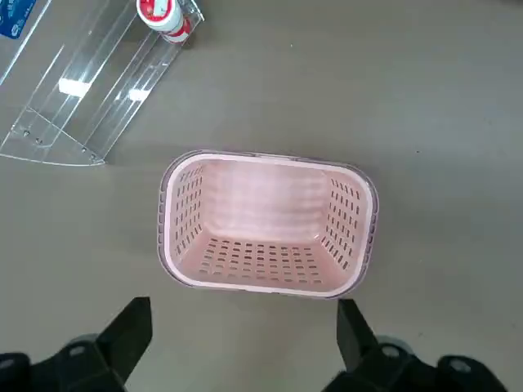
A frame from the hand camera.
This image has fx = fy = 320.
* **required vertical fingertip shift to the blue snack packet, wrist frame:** Up: 22.6 cm.
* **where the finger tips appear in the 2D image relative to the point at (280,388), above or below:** Above.
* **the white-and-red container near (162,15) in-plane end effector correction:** Left: 13.4 cm, up: 26.5 cm.
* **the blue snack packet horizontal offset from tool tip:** Left: 25.9 cm.
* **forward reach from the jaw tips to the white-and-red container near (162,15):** 30.4 cm.
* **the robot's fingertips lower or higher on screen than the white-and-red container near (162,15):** Lower.
